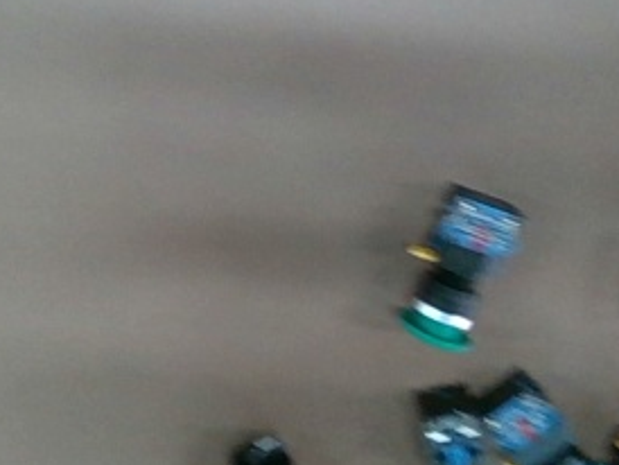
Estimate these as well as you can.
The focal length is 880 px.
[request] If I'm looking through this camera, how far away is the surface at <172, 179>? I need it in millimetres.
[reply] 446 mm
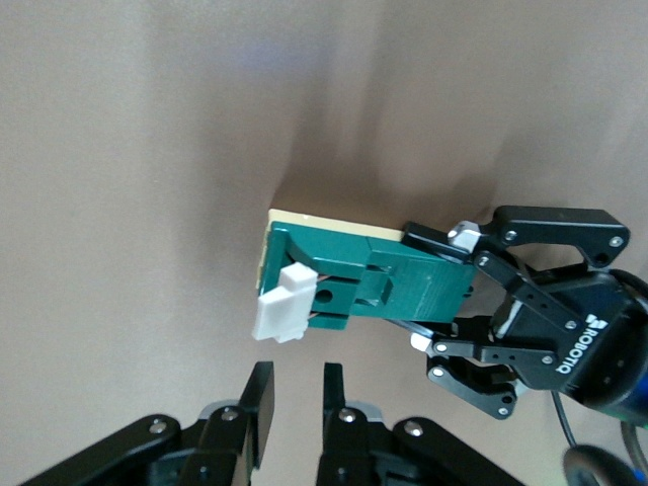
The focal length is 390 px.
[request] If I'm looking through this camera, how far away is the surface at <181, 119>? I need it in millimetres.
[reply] 186 mm
